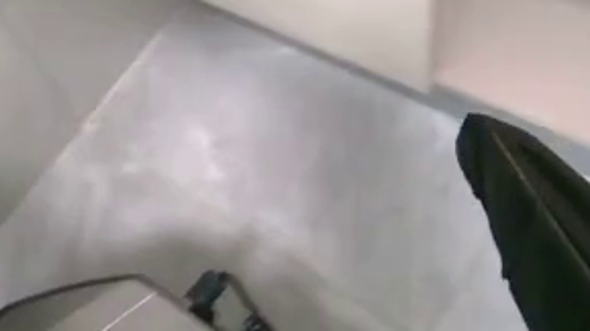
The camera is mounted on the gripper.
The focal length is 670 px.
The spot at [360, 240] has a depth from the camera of 85.1 cm.
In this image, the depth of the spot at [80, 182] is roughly 97.7 cm.
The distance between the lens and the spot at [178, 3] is 96.3 cm.
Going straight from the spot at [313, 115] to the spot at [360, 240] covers 18.4 cm.
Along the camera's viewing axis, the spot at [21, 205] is 97.3 cm out.
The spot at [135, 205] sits 94.5 cm from the camera.
